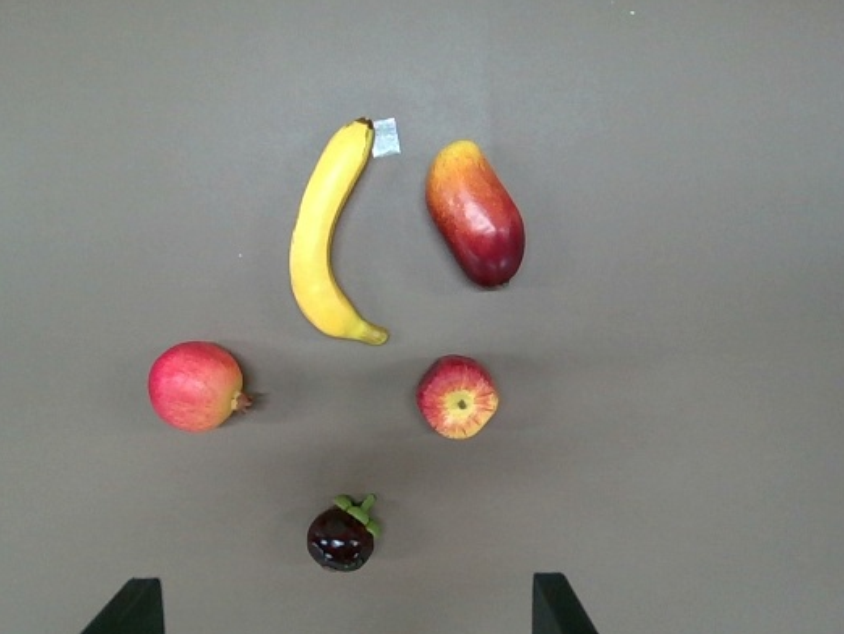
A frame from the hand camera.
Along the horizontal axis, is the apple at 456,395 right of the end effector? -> yes
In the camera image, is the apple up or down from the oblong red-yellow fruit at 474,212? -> down
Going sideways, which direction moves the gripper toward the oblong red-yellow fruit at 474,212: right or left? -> right
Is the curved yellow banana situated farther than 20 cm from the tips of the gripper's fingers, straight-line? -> yes
